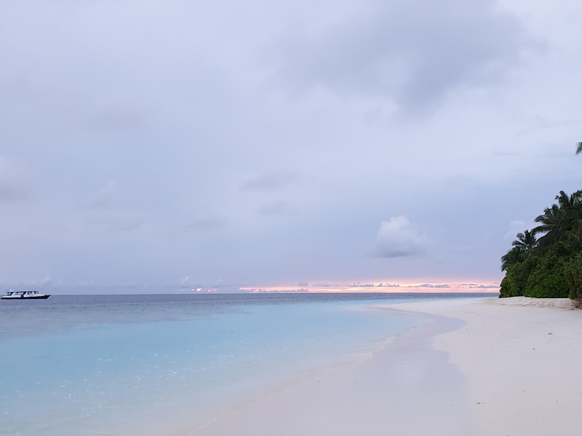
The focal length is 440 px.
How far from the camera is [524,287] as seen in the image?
1661 inches

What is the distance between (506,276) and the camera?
50.2m

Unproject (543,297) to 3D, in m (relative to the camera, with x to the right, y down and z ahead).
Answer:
(21.12, 6.64, 35.53)

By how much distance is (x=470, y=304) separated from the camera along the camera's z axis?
48292 mm

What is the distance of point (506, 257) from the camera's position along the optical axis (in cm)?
6548

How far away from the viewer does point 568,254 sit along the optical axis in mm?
36223

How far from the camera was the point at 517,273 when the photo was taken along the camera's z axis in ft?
146

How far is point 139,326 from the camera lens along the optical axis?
104ft

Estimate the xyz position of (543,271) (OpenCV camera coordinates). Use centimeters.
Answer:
(2142, 457, 3608)

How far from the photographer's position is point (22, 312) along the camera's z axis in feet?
179

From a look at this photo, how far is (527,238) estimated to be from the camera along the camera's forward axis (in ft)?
210
